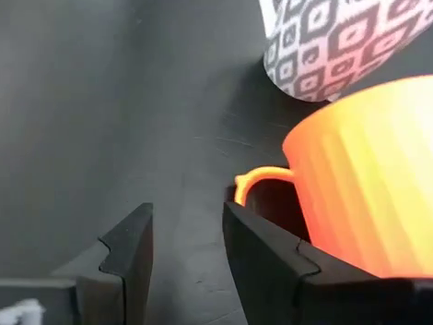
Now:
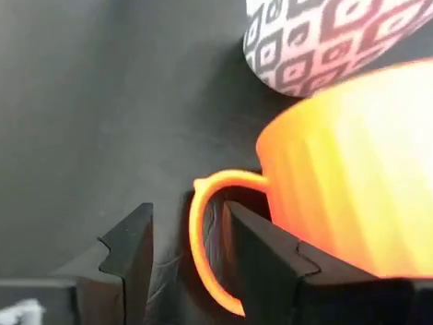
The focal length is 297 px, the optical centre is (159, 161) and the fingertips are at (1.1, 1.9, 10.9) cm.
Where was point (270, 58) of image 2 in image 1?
[288, 73]
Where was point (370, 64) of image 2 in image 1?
[372, 73]
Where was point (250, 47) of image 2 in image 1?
[270, 65]
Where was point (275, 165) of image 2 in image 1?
[301, 162]
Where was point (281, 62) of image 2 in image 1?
[298, 76]
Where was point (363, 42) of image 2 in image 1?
[363, 58]
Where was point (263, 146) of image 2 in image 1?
[288, 146]
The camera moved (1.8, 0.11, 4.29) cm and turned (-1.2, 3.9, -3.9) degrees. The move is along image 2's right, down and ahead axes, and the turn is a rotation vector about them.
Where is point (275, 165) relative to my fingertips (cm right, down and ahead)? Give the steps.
Same point in image 1: (301, 162)
Lens distortion: small
Corrected for the turn = (301, 162) rotated by (1.2, -3.9, 3.9) degrees = (277, 165)
Shift in x = 277 − 275 = 2 px, too small to triangulate
Estimated depth ≈ 11.9 cm
Right of the camera = (x − centre x) × depth / focal length = (275 − 159) × 11.9 / 297 = 4.6 cm
Down from the camera = (y − centre y) × depth / focal length = (165 − 161) × 11.9 / 297 = 0.2 cm
From the fingertips = (right, down, depth) − fingertips = (4.6, 0.2, 11.9) − (1.1, 1.9, 10.9) = (3.5, -1.7, 1.0) cm
Between the fingers? no
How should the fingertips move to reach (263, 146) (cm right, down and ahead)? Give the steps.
Same point in image 1: (288, 146)
Lens distortion: small
Corrected for the turn = (288, 146) rotated by (1.2, -3.9, 3.9) degrees = (266, 148)
Shift in x = 266 − 263 = 3 px, too small to triangulate
Estimated depth ≈ 12.7 cm
Right of the camera = (x − centre x) × depth / focal length = (263 − 159) × 12.7 / 297 = 4.4 cm
Down from the camera = (y − centre y) × depth / focal length = (146 − 161) × 12.7 / 297 = -0.6 cm
From the fingertips = (right, down, depth) − fingertips = (4.4, -0.6, 12.7) − (1.1, 1.9, 10.9) = (3.3, -2.5, 1.8) cm
Between the fingers? no
